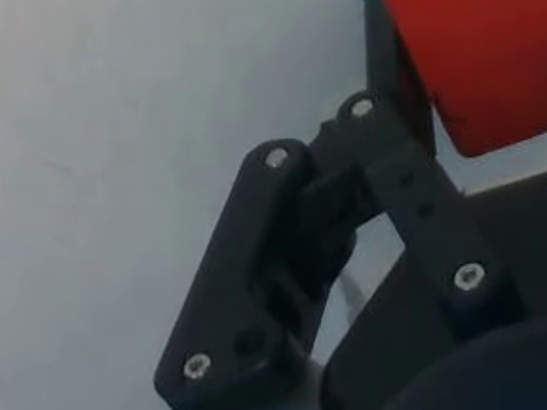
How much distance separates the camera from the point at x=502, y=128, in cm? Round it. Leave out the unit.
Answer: 23
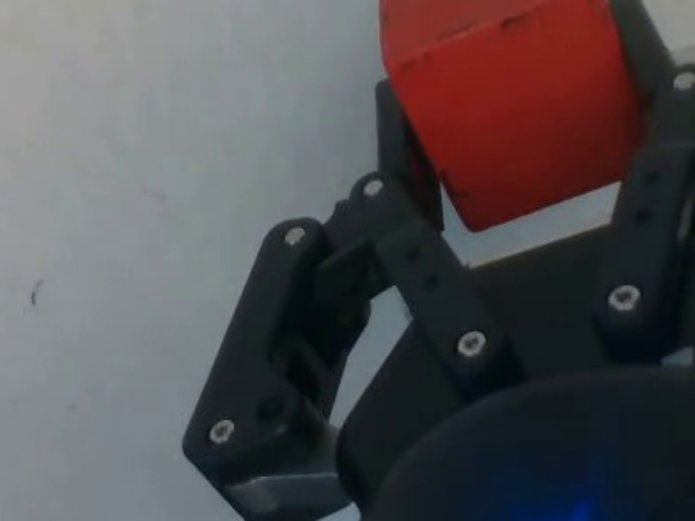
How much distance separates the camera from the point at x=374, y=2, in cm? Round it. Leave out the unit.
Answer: 36
